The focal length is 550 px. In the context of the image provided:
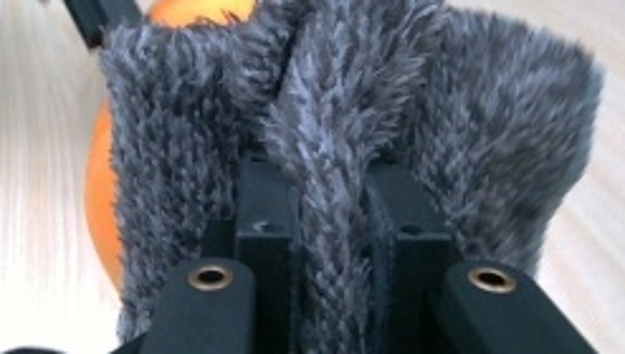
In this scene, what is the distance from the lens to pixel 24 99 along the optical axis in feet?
1.039

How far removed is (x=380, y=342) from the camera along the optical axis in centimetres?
7.9

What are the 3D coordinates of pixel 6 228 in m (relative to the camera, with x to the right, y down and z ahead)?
(-0.145, 0.025, 0.250)

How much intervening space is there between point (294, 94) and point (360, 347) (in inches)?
1.48

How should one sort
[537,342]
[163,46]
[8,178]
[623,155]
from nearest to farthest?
1. [537,342]
2. [163,46]
3. [8,178]
4. [623,155]

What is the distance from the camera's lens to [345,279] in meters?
0.079

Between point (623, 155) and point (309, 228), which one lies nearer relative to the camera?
point (309, 228)

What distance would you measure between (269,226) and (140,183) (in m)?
0.024

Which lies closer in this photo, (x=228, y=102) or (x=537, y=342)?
(x=537, y=342)

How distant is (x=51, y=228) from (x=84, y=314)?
0.053 m

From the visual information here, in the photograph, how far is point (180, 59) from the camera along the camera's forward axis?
0.271 ft

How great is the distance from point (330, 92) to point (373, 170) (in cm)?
1.4

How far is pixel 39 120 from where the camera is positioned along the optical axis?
0.305 m

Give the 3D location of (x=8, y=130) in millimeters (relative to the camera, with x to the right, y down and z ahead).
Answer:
(-173, -26, 297)

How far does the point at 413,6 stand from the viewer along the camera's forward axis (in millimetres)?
86

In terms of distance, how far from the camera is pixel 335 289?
7.9 centimetres

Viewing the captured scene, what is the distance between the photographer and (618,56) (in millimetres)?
386

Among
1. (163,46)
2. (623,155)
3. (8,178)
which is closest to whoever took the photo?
(163,46)

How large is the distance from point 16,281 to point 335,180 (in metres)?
0.204

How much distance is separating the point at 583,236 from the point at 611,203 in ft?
0.100

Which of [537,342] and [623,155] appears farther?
[623,155]

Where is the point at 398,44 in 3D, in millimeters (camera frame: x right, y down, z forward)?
(13, -21, 87)

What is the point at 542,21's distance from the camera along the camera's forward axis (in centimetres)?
41.5
